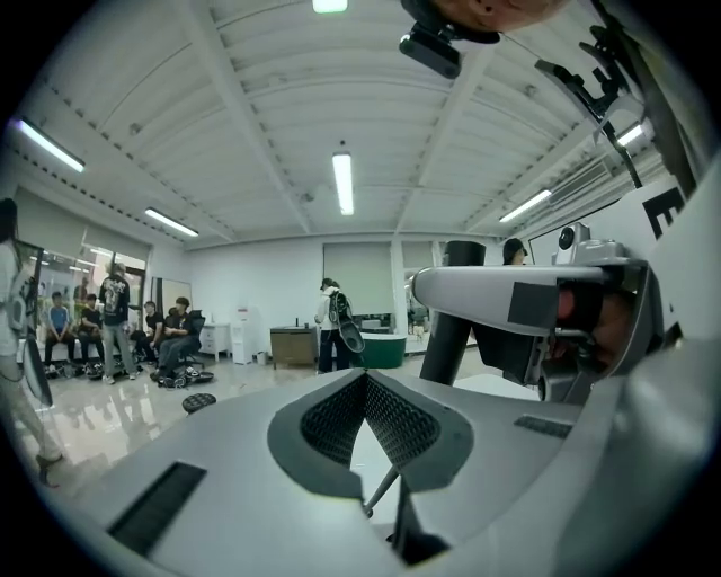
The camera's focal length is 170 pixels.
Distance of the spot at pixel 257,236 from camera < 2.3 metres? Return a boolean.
False
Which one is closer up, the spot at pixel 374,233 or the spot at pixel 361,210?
Between the spot at pixel 374,233 and the spot at pixel 361,210, the one closer to the camera is the spot at pixel 361,210.
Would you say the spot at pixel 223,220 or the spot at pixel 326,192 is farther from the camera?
Checking the spot at pixel 223,220 against the spot at pixel 326,192, the farther from the camera turns out to be the spot at pixel 223,220.
